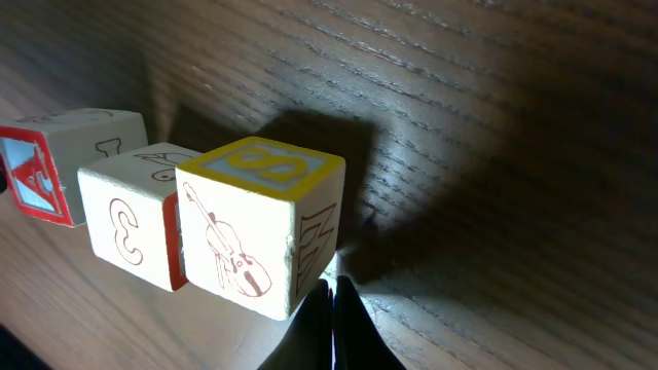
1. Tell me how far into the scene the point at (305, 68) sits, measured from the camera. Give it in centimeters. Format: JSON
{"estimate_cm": 8.2}
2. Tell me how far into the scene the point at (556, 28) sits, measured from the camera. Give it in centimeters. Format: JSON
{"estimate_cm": 6.0}
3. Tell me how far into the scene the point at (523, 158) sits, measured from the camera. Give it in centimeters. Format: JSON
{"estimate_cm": 7.0}
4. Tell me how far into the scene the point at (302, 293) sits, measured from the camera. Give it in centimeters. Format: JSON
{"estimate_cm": 7.7}
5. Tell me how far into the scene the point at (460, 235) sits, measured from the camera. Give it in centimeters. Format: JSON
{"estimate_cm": 8.1}
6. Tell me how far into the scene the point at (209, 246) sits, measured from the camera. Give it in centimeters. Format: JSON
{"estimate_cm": 7.3}
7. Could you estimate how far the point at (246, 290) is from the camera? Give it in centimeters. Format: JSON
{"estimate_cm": 7.3}
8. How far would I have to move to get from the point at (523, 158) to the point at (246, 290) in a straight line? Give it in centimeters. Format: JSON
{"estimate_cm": 6.6}
